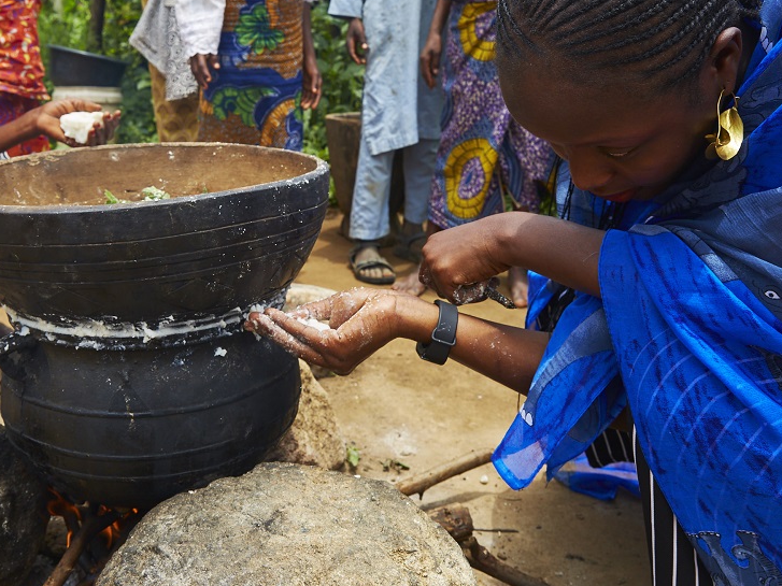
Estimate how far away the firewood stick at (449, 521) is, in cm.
180.5
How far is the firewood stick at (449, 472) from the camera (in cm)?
207.6
